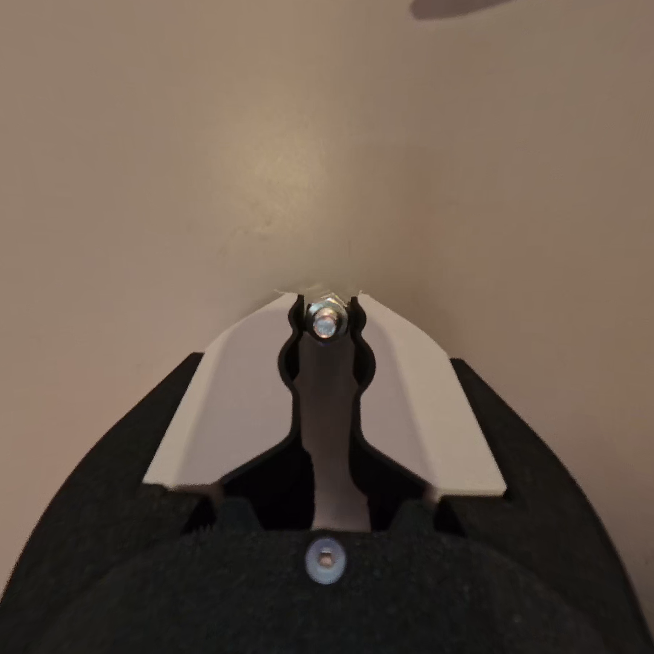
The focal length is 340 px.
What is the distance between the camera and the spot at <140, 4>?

It's about 0.130 metres away.

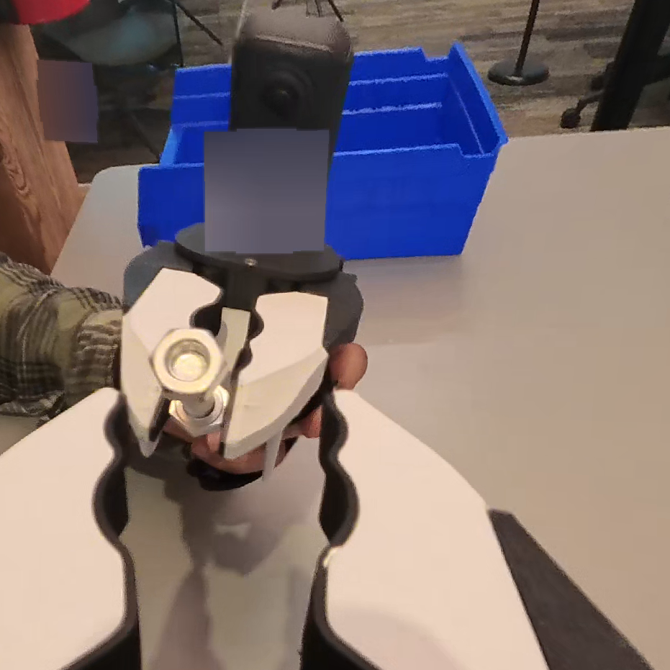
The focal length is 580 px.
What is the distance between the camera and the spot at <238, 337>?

It's about 0.247 metres away.

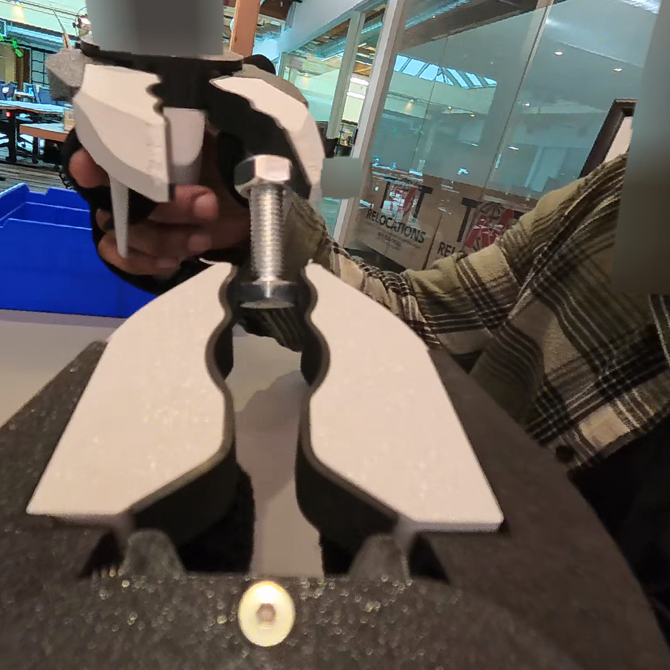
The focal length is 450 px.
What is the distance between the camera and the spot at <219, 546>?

It's about 0.261 metres away.

